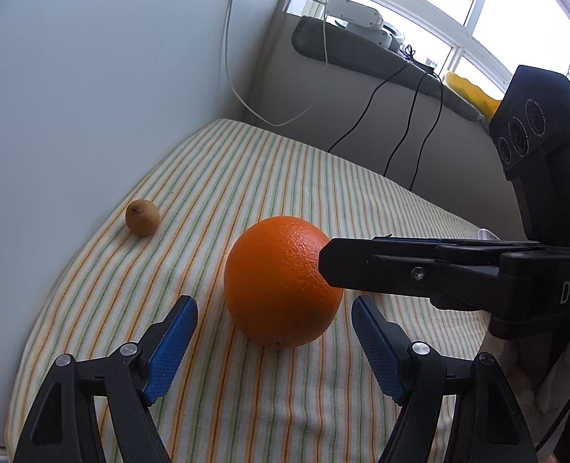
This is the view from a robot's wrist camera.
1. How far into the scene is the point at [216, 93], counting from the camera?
11.2 inches
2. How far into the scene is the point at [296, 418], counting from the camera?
4.0 inches
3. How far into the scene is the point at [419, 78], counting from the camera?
14.2 inches
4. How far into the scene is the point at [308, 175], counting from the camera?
10.9 inches
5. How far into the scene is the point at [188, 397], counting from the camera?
3.7 inches
